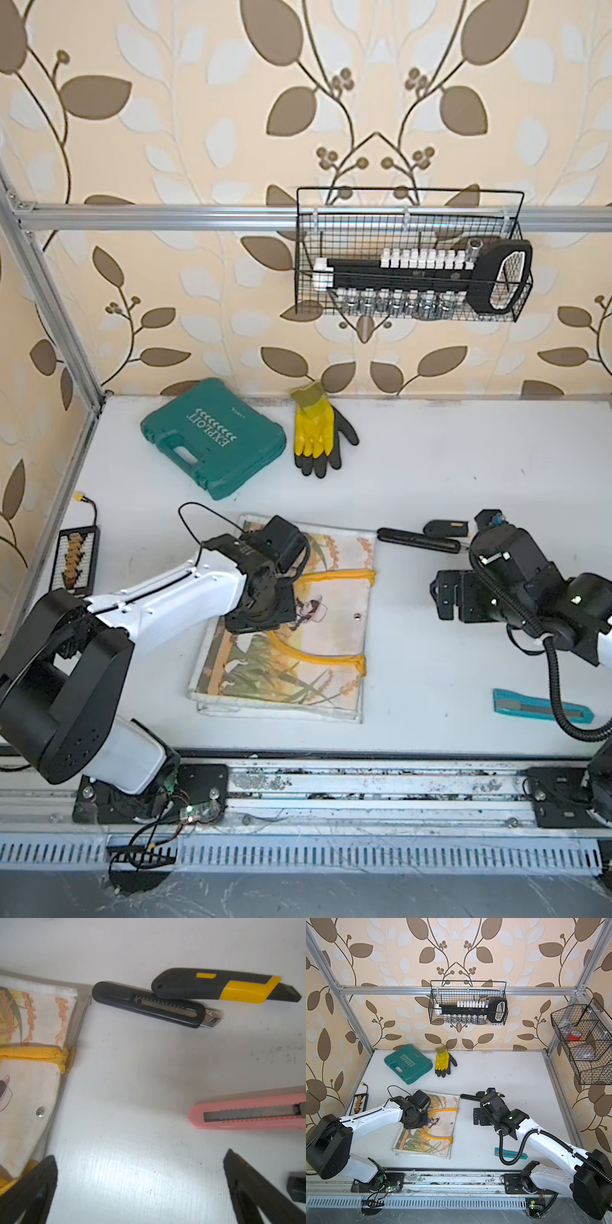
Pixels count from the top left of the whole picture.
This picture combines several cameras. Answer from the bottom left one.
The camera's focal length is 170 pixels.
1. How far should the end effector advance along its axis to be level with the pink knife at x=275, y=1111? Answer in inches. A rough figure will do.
Looks like 3 inches.
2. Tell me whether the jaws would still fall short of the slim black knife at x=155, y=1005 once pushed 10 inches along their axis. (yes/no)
No.
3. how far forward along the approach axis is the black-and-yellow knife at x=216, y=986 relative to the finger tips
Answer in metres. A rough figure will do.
About 0.14 metres, forward only.
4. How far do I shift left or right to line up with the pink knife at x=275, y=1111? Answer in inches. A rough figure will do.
Looks like 5 inches right.
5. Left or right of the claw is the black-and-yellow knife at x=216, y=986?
From what I can see, right.
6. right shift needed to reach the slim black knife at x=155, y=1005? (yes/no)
Yes.
